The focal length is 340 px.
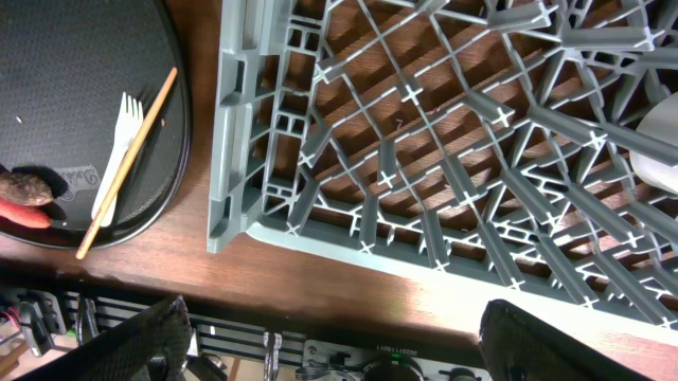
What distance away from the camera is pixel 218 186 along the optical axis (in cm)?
22.8

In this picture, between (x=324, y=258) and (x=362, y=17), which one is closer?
(x=362, y=17)

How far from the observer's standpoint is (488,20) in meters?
0.241

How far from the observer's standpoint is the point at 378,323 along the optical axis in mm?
386

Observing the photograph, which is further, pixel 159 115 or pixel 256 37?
pixel 159 115

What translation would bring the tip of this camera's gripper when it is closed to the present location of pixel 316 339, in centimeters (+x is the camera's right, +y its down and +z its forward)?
(-2.2, 13.1, 28.6)

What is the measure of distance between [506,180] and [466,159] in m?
0.037

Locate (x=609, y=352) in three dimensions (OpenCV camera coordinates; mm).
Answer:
(291, 173, 361)

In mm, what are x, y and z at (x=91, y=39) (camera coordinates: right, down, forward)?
(-215, -132, 300)

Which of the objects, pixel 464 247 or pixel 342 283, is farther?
pixel 342 283

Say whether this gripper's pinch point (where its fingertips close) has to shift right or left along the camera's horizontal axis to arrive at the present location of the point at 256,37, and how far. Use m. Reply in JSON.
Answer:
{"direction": "left", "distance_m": 0.051}

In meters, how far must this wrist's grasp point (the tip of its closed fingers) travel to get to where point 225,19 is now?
0.167

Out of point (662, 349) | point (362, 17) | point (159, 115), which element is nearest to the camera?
point (362, 17)

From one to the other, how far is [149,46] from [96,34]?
4.9 cm

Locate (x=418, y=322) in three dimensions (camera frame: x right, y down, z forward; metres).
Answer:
(0.092, 0.146, 0.378)

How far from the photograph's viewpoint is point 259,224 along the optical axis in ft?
1.036

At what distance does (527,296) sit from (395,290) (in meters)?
0.124

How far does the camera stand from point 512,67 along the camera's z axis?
0.260 metres

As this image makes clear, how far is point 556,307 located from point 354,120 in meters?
0.252

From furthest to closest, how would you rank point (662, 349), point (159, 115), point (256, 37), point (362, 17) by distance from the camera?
point (662, 349)
point (159, 115)
point (362, 17)
point (256, 37)

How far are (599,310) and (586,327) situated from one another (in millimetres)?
61

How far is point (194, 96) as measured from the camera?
31.1 cm

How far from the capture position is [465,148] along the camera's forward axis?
286 millimetres

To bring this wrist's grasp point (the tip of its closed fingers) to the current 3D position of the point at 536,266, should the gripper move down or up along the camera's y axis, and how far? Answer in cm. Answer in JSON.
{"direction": "down", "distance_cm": 3.8}

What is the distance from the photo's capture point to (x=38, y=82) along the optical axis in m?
0.323

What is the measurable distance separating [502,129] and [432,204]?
0.088 metres

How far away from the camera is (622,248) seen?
300mm
